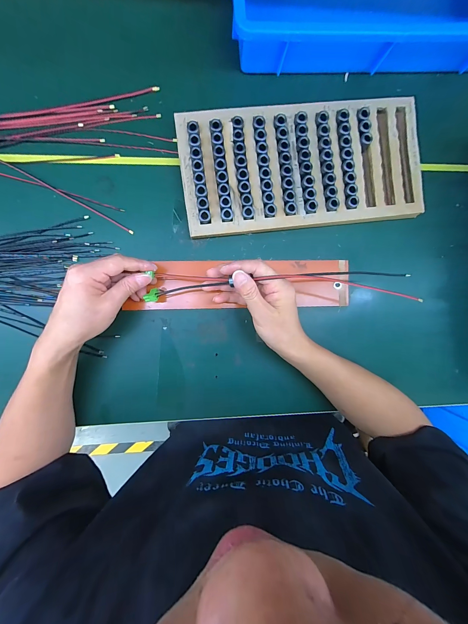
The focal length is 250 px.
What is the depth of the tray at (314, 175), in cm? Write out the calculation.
Edge pixels: (181, 176), (419, 154)
Physical size ≈ 36.3 cm
Apparent size = √((419 - 181)² + (176 - 154)²) = 239 px
Distance from the camera = focal length × physical size / apparent size = 250 × 36.3 / 239 = 38.0 cm
